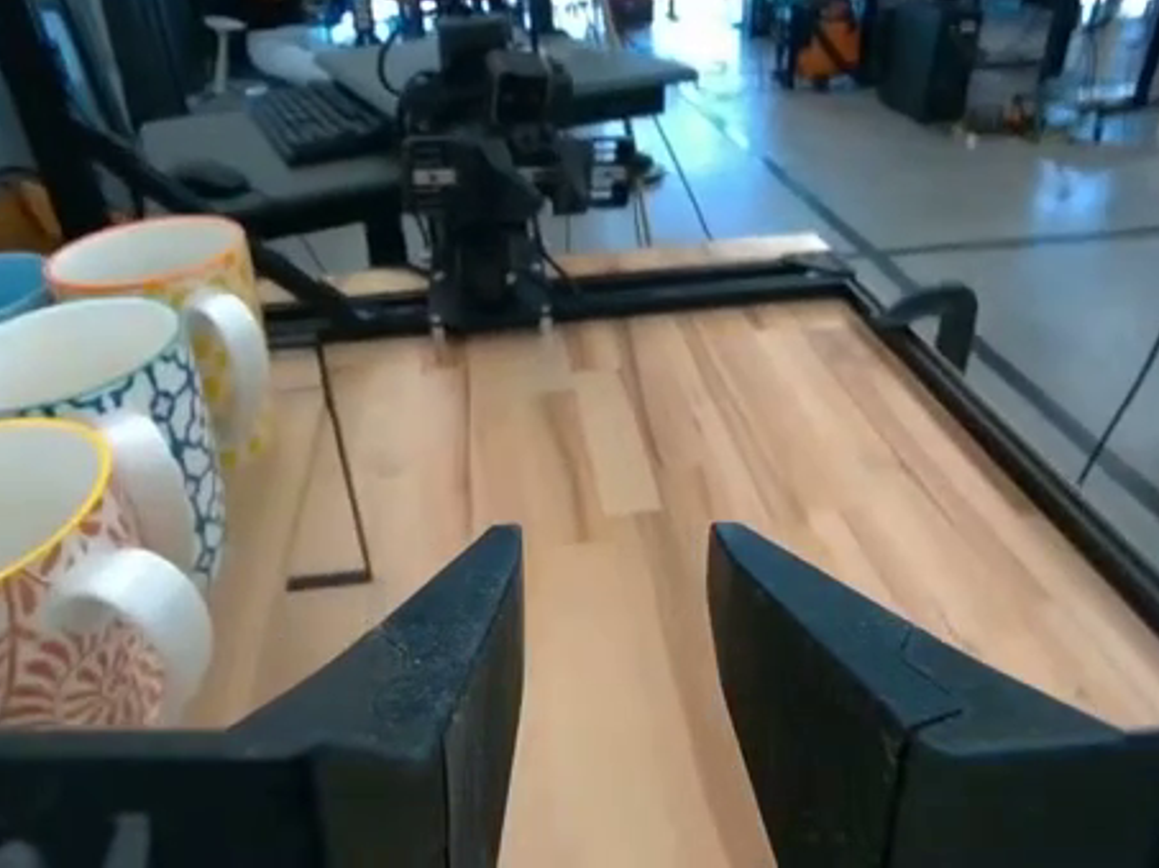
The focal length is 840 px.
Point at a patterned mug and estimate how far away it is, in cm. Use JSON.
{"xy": [88, 359], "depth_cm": 29.5}
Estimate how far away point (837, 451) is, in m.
0.644
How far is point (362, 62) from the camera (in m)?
1.417
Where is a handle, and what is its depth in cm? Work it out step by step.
Position in the image: (124, 582)
Opposite edges: (80, 564), (204, 676)
Apparent span = sqrt((204 - 80)**2 + (676 - 564)**2) = 167 px
Physical span ~ 4.2 cm
Depth = focal length * physical span / apparent span = 840 * 4.2 / 167 = 21.1 cm
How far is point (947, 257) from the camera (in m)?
3.199
